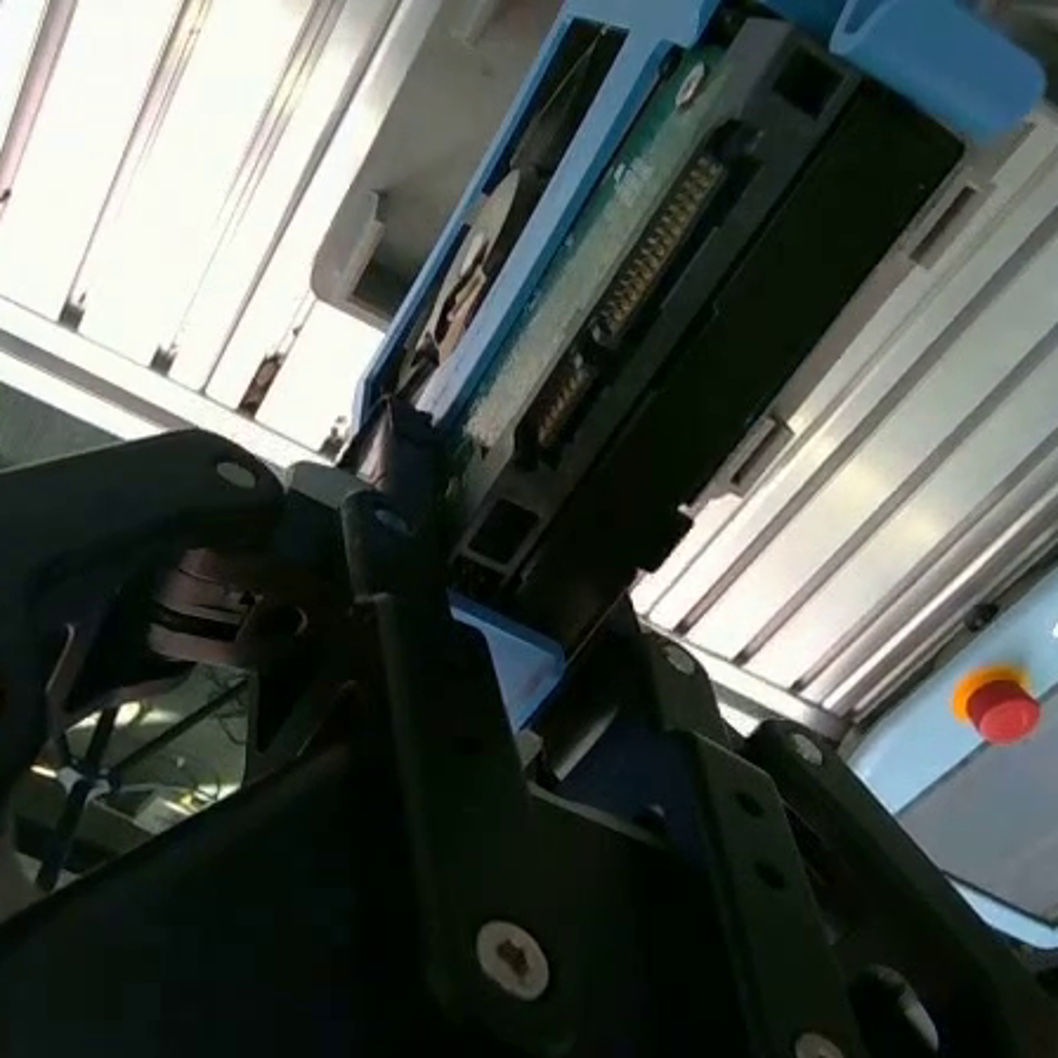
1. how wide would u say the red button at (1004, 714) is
Close to 0.030 meters.
